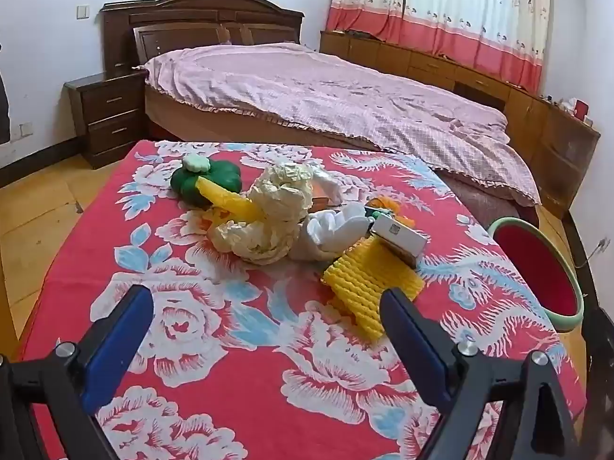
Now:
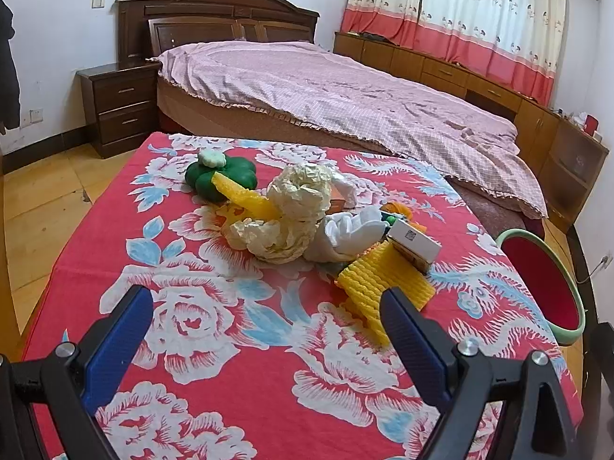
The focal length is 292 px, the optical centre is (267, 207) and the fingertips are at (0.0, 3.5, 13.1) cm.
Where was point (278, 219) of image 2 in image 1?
[261, 220]
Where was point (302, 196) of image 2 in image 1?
[282, 195]
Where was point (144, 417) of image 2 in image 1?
[135, 421]
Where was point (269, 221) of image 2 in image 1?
[252, 222]
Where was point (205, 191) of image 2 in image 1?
[190, 196]
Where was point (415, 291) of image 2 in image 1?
[403, 286]
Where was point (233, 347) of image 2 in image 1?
[221, 349]
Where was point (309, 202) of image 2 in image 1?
[290, 201]
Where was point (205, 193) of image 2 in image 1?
[190, 198]
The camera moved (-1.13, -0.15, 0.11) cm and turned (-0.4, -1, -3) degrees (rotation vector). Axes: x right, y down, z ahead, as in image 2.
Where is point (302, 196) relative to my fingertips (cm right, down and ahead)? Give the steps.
In image 1: (282, 195)
Lens distortion: small
With the camera's turn undone = (282, 195) rotated by (0.4, 1, 3) degrees = (288, 194)
Shift in x = 288 - 302 = -14 px
Pixels from centre = 288 - 267 = 21 px
Depth = (focal length * move right - pixels from centre * move ahead) / shift = (292 * (-1.13) - 21 * 0.11) / (-14) = (-329.96 - 2.31) / (-14) = -332.27 / (-14) = 23.7 cm
Right of the camera = (x - centre x) * depth / focal length = (302 - 267) * 23.7 / 292 = 2.8 cm
Down from the camera = (y - centre y) * depth / focal length = (196 - 207) * 23.7 / 292 = -0.9 cm
From the fingertips = (right, down, depth) - fingertips = (2.8, -0.9, 23.7) - (0.0, 3.5, 13.1) = (2.8, -4.4, 10.6) cm
If I closed now, would that point be between the fingertips? no
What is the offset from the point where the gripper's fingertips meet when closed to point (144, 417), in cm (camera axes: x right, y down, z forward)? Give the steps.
In image 1: (135, 421)
Lens distortion: too large to triangulate
Estimated depth ≈ 14.5 cm
Right of the camera ≈ -8.4 cm
Down from the camera ≈ 14.2 cm
From the fingertips = (right, down, depth) - fingertips = (-8.4, 14.2, 14.5) - (0.0, 3.5, 13.1) = (-8.4, 10.7, 1.4) cm
If I closed now, would that point be between the fingertips? no
